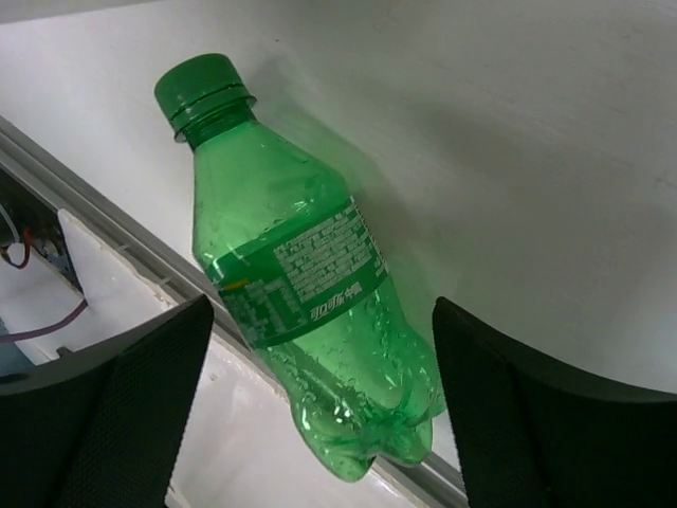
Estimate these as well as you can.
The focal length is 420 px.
- the green bottle left/right of gripper: Left
